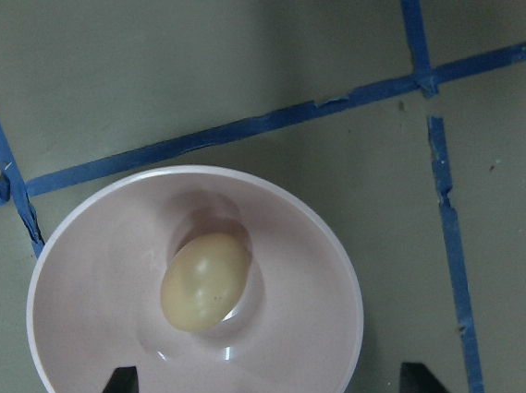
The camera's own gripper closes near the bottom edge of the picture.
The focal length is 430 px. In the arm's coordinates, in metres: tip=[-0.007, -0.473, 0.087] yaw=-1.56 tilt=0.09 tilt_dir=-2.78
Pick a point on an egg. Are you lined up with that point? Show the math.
Egg: pixel (204, 280)
Spot straight below the gripper: (250, 291)
Gap right in the picture ~ -0.025 m
Gap up in the picture ~ 0.017 m
Picture right, in the arm's axes = (cos(yaw), sin(yaw)) = (cos(-1.56), sin(-1.56)) = (0.011, -1.000)
Picture up, in the arm's axes = (-sin(yaw), cos(yaw)) = (1.000, 0.011)
Move = gap right * picture right + gap up * picture up = -0.025 * (0.011, -1.000) + 0.017 * (1.000, 0.011) = (0.017, 0.025) m
Target = tip + move = (-0.007, -0.473) + (0.017, 0.025) = (0.010, -0.448) m
Length of the move = sqrt(0.017**2 + 0.025**2) = 0.030 m
Lined up (within 0.02 m)? 0.030 >= 0.02, so no
